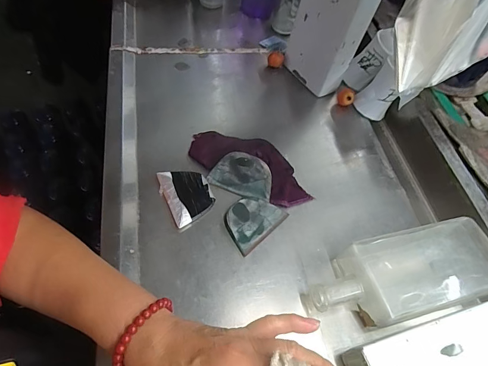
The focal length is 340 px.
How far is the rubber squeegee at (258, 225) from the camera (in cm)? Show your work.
Edges: (240, 252), (285, 209)
Actual size ~ 7.9 cm
Size in the image = sqrt((285 - 240)**2 + (252 - 209)**2) = 62 px
Depth = focal length * actual size / size in the image = 340 * 7.9 / 62 = 43.3 cm
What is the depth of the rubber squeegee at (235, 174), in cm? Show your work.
Edges: (206, 175), (270, 196)
Actual size ~ 9.0 cm
Size in the image = sqrt((270 - 206)**2 + (196 - 175)**2) = 67 px
Depth = focal length * actual size / size in the image = 340 * 9.0 / 67 = 45.7 cm
